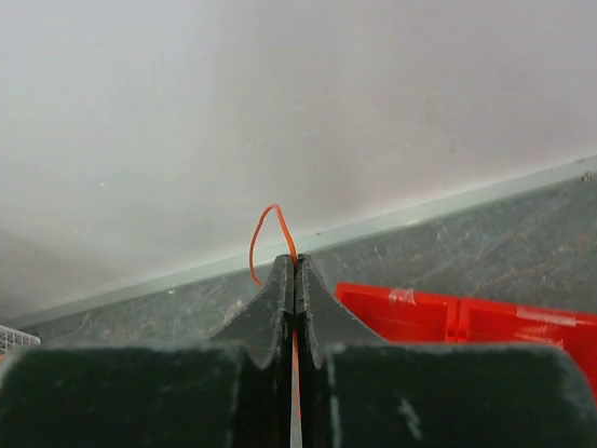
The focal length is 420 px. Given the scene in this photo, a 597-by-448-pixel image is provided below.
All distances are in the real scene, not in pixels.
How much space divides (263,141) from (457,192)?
26.8 cm

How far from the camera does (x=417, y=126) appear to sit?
0.439 meters

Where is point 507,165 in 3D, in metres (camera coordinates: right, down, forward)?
(0.257, -0.071, 0.512)

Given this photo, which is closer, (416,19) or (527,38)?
(416,19)

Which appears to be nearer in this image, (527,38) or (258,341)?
(258,341)

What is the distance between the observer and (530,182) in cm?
52.0

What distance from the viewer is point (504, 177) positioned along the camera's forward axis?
1.735 ft

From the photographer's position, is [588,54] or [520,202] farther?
[520,202]

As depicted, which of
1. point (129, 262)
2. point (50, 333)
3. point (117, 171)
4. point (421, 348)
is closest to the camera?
point (421, 348)

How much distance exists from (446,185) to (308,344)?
0.491m

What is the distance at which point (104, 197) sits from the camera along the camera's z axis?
0.469 meters

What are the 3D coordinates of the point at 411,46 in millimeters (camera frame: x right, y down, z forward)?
(97, -152, 358)

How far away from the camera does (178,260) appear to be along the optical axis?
0.597m

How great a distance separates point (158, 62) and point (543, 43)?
0.337 metres

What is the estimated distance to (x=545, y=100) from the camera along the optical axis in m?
0.429

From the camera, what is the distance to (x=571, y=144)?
1.614 feet

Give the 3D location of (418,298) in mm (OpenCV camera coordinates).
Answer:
(115, 71, 405)

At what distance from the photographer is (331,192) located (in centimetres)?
51.5

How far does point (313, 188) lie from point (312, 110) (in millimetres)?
119

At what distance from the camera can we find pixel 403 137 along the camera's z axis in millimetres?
450

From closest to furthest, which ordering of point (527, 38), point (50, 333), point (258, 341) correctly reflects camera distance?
point (258, 341) → point (527, 38) → point (50, 333)

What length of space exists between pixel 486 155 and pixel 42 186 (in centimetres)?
49.5

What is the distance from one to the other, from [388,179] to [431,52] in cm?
17.1
